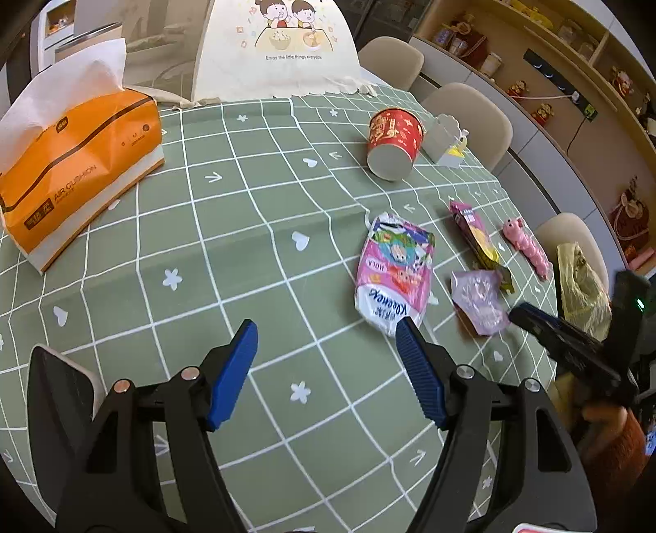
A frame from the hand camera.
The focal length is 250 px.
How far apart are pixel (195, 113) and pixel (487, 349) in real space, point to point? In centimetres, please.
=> roughly 41.3 cm
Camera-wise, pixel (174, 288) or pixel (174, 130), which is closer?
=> I'd say pixel (174, 288).
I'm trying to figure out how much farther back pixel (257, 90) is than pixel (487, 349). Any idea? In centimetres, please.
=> Around 8.4 cm, I think.
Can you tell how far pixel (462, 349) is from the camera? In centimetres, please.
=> Approximately 19.8 cm.
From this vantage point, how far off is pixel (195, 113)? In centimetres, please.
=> Close to 22.8 cm.
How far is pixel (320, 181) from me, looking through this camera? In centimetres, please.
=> 24.0 cm.
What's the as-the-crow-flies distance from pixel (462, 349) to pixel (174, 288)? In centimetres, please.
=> Roughly 24.2 cm in a straight line.
